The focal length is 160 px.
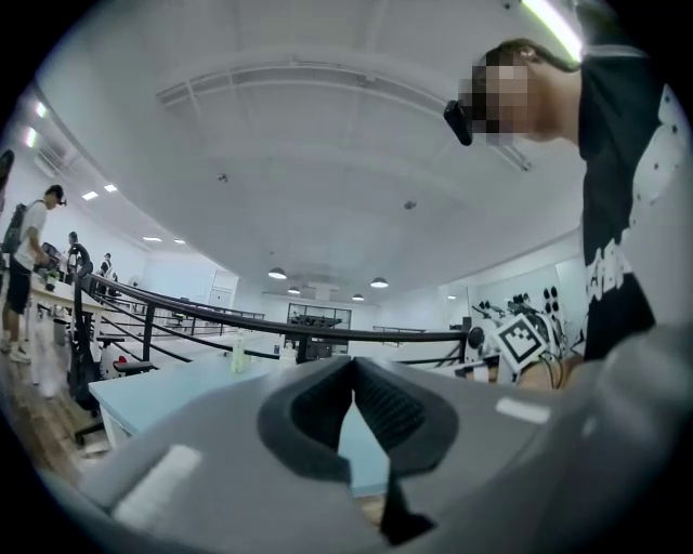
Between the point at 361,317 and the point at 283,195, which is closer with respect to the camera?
the point at 283,195

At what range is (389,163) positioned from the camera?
2366 millimetres

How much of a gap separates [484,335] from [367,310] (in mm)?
6080

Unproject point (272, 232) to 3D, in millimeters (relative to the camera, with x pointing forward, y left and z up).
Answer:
(4526, 2337, 1358)

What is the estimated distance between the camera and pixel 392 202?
323.6cm

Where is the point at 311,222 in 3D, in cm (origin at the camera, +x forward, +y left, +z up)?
(411.8, 102.9, 145.3)

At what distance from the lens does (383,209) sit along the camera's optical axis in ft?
11.364

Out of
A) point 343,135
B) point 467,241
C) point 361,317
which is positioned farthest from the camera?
point 361,317

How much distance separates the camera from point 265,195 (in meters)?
3.160

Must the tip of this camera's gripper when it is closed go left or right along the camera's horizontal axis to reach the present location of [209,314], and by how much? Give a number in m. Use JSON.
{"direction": "left", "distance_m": 1.034}

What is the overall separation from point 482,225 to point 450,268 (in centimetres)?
122.7

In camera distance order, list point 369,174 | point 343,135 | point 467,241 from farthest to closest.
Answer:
point 467,241, point 369,174, point 343,135

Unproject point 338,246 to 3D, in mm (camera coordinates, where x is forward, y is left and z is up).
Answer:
(5181, 384, 1005)

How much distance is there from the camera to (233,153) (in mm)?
2077

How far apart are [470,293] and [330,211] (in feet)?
15.623

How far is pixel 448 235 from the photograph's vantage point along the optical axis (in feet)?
11.683

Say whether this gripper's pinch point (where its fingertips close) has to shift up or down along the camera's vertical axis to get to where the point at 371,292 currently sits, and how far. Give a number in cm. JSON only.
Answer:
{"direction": "down", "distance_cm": 60.7}

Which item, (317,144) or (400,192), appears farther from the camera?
(400,192)

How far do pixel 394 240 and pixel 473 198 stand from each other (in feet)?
7.657

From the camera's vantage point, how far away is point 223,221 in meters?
3.331

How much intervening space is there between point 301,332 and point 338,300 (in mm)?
6189

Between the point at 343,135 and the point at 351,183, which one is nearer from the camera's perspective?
the point at 343,135

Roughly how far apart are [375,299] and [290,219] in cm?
464.8

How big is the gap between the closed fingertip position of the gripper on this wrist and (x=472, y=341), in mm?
1399

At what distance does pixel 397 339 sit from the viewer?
1159 mm

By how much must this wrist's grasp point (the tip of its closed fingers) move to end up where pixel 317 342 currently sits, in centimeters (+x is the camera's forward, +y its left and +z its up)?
(796.5, 170.1, -335.6)

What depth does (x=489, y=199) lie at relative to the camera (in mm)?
2537
